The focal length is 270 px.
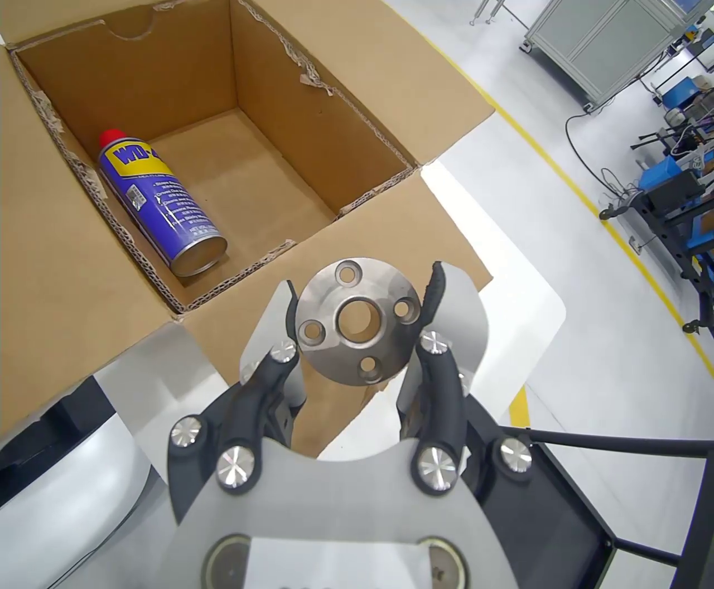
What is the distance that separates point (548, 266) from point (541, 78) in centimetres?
211.1

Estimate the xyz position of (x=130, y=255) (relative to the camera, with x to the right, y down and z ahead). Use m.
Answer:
(-0.137, -0.019, 0.167)

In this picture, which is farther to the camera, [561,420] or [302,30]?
[561,420]

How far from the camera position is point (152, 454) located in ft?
0.855

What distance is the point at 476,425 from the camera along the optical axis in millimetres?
75

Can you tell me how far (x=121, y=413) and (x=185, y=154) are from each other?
0.327m

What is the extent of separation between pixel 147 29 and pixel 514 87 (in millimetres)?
2743

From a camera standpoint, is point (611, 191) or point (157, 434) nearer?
point (157, 434)

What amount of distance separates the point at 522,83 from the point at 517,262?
265.4 centimetres

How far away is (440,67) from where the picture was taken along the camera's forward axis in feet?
0.887

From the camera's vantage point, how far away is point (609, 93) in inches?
81.50

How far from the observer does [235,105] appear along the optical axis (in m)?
0.406

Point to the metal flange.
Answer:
(357, 322)

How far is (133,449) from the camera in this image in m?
0.463

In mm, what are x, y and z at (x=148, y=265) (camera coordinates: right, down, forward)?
(-126, -12, 168)

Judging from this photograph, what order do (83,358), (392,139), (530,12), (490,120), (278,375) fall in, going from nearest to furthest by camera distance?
1. (278,375)
2. (83,358)
3. (392,139)
4. (490,120)
5. (530,12)

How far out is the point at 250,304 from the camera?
6.91 inches

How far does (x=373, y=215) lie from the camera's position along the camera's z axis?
0.218m
